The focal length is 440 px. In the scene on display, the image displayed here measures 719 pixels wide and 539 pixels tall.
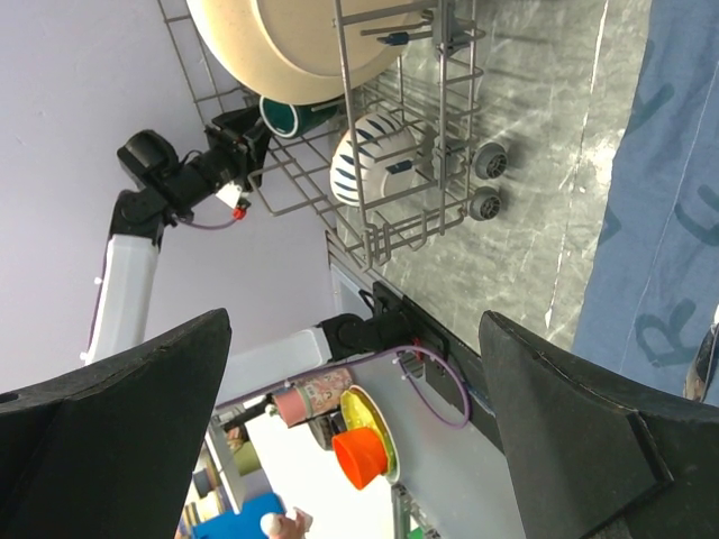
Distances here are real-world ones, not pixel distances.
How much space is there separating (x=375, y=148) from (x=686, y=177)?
25.7 cm

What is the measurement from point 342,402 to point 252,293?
1.102 feet

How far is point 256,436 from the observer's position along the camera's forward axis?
279.2 cm

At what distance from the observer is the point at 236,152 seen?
617 mm

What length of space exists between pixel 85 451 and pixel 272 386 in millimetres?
564

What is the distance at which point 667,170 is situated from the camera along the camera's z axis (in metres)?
0.299

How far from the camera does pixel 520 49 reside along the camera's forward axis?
38.1 cm

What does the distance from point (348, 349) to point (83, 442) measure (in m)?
0.579

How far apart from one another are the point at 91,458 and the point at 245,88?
2.402 ft

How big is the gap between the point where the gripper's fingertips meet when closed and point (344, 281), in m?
0.761

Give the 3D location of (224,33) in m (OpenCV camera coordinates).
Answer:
(-0.101, -0.164, 0.307)

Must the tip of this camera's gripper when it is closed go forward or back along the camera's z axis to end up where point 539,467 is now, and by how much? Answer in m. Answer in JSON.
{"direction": "back", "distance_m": 0.053}

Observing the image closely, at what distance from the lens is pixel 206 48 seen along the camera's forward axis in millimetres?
672

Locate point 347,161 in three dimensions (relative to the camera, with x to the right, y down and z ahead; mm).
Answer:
(-20, -106, 443)

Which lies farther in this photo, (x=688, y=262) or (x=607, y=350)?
(x=607, y=350)

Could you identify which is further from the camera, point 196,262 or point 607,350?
point 196,262

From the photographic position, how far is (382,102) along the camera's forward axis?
0.593 meters

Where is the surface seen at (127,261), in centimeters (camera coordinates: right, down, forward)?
(-29.2, -0.7, 53.2)

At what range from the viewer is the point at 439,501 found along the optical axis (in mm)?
816

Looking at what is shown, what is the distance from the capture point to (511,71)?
396 mm

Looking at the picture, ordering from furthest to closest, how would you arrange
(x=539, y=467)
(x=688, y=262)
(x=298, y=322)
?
(x=298, y=322) → (x=688, y=262) → (x=539, y=467)

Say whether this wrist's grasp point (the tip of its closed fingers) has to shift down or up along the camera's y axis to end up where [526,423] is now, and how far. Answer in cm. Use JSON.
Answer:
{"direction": "down", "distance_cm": 1.9}

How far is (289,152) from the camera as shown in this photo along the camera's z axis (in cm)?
78.0

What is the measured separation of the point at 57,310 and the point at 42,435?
80.1 cm

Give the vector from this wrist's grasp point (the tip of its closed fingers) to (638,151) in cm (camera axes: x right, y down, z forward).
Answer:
(19.9, -10.2, 16.4)

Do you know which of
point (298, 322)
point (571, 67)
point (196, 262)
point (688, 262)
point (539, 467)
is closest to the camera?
point (539, 467)

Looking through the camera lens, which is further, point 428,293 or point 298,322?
point 298,322
